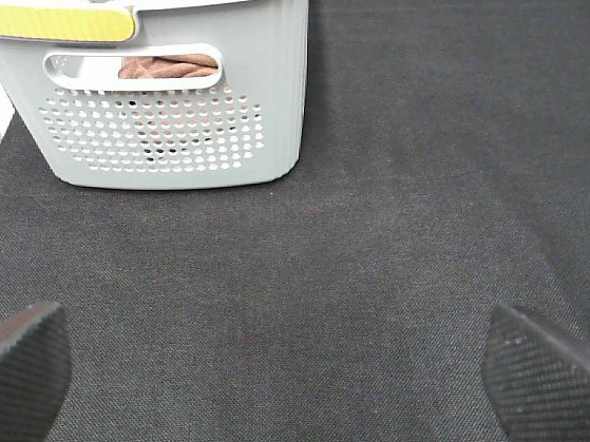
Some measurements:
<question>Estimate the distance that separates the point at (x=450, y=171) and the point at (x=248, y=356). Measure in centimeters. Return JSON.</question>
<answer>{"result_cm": 23.0}</answer>
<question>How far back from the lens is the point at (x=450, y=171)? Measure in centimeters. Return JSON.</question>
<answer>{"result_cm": 44.4}</answer>
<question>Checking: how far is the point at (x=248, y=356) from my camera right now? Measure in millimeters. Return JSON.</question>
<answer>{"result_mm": 348}</answer>
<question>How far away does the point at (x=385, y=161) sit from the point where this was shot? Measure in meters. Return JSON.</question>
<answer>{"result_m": 0.451}</answer>
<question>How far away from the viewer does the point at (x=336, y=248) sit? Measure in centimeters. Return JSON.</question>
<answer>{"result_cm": 39.7}</answer>
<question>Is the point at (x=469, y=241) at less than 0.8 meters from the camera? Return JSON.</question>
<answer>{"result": true}</answer>
